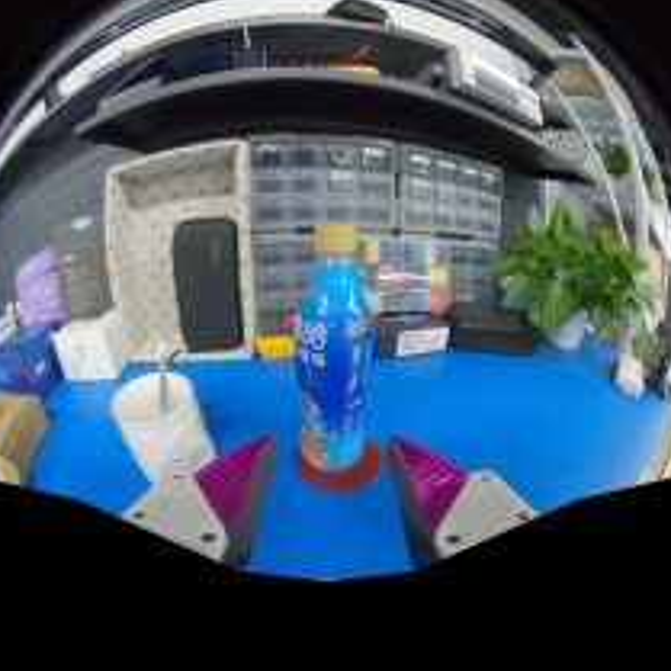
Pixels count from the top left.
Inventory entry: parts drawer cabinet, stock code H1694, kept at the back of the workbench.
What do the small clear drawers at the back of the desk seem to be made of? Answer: They seem to be made of clear plastic.
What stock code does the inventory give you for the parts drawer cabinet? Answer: Stock code H1694
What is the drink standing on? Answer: A round dark-red coaster
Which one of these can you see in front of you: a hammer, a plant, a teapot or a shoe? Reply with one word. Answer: Plant
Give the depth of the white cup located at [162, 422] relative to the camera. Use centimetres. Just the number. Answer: 17.5
